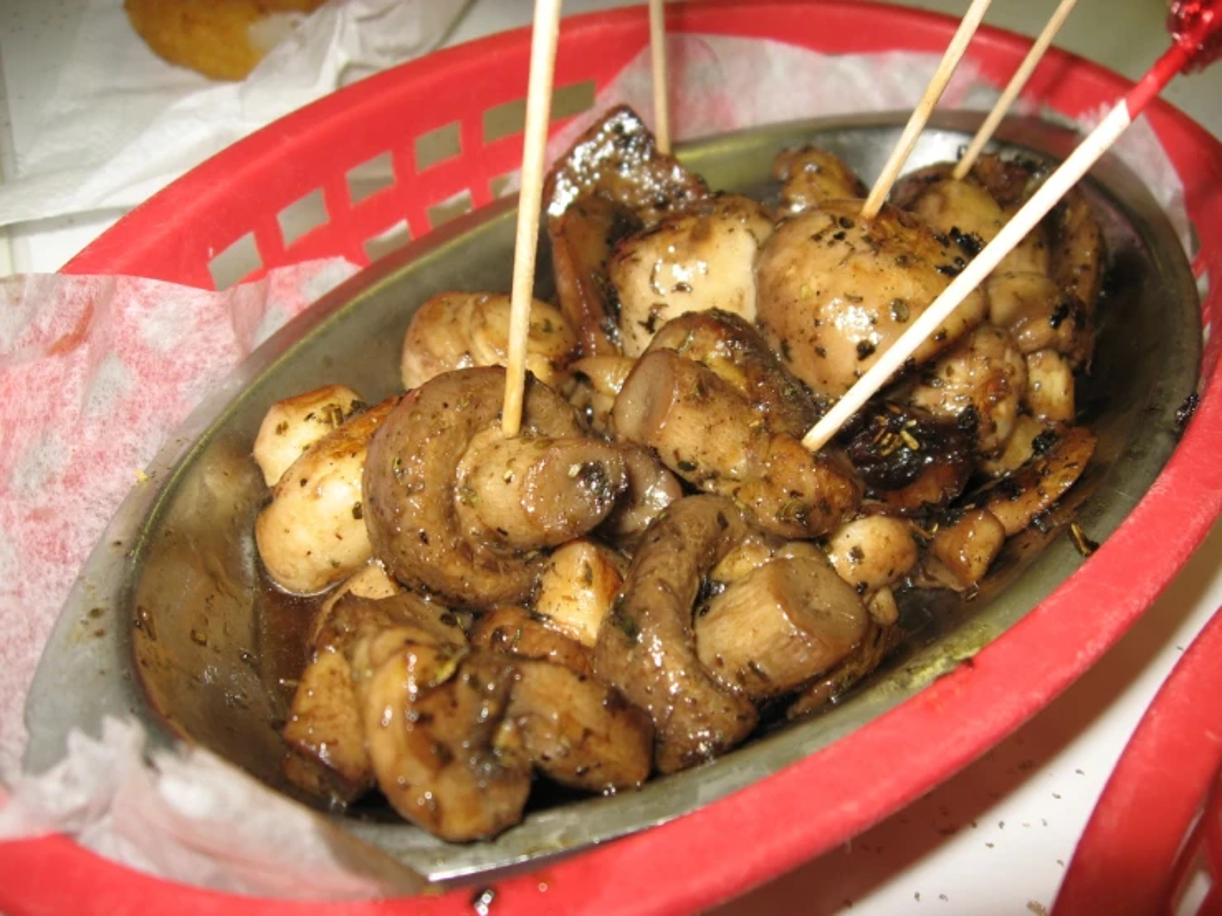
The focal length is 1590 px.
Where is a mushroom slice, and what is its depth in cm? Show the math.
Pixel: (667, 635)
Opposite edges: (673, 771), (677, 503)
Size in the image = √((677 - 673)² + (771 - 503)²) = 268 px
Real size ≈ 3.9 cm
Distance from the camera = focal length · real size / size in the image = 1590 · 3.9 / 268 = 23.1 cm
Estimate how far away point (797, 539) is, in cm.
25.0
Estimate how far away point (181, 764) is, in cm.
21.9
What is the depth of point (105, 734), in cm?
22.3
